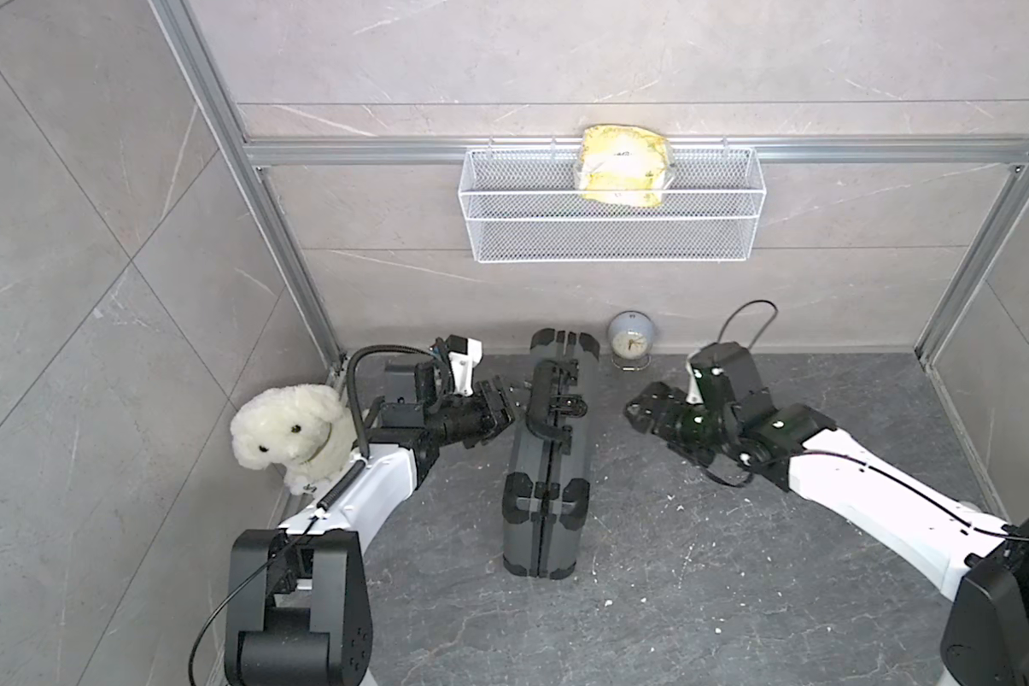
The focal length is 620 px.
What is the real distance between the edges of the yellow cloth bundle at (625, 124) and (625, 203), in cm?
10.6
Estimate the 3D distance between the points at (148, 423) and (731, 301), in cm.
72.2
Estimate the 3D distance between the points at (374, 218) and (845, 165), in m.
0.77
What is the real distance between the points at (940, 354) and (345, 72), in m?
1.17
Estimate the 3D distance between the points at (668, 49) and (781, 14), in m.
0.15
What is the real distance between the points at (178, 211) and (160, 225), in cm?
4.2
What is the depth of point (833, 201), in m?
1.02
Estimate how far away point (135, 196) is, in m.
0.75
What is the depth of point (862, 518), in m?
0.56
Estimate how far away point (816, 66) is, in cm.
85.8
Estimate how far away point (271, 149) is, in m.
0.93
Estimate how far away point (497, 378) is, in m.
0.82
